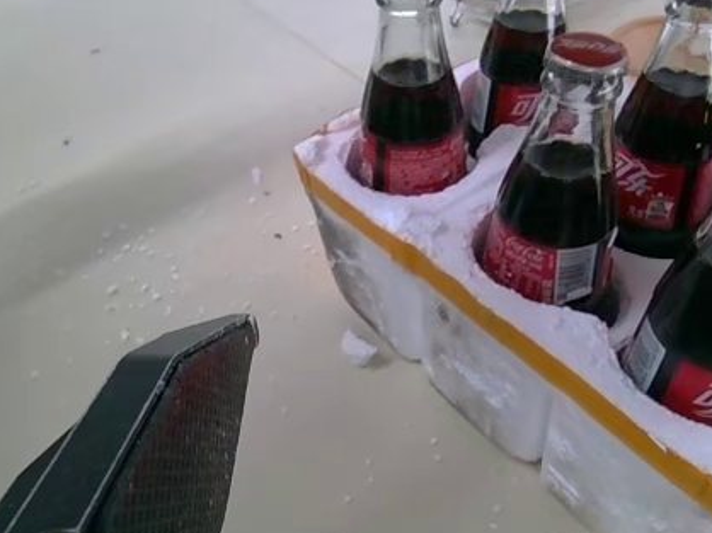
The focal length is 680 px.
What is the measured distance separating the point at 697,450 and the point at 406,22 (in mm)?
191

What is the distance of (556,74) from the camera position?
21.8 centimetres

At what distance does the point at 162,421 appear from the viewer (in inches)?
2.74

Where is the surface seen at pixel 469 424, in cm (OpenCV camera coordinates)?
(5.7, 7.9, 33.0)

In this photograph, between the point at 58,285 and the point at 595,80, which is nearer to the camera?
the point at 595,80

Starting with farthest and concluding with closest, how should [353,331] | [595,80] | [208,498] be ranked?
[353,331]
[595,80]
[208,498]

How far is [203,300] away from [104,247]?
0.09 meters

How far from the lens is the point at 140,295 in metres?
0.42

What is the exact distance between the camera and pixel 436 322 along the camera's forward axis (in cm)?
29.0

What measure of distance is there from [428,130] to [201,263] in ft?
0.66

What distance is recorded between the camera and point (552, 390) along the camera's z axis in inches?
9.53

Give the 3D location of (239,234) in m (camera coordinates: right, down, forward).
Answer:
(-0.077, -0.021, 0.452)

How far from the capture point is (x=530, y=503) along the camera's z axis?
0.30 meters

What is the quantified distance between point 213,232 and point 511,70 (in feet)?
0.74

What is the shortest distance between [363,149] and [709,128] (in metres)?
0.15

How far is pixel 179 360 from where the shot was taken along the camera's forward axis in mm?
79

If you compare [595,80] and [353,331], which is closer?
[595,80]

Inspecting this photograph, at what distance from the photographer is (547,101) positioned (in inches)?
8.89

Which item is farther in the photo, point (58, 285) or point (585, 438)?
point (58, 285)

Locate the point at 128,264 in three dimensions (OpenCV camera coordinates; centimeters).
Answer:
(-14.5, -0.1, 43.9)

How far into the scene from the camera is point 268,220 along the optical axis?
0.46 metres

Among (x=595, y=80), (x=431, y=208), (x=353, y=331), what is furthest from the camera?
(x=353, y=331)

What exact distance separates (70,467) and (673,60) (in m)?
0.27
